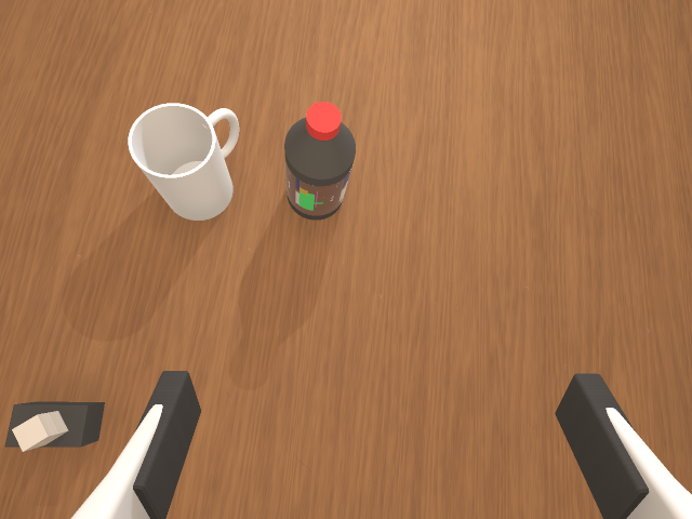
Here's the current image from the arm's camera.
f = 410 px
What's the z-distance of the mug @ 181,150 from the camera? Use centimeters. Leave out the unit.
46.9

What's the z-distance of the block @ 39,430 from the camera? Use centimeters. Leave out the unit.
35.1

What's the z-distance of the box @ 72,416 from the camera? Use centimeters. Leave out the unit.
38.5

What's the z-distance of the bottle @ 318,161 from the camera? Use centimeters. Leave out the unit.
38.1

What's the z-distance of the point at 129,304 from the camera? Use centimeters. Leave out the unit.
45.2

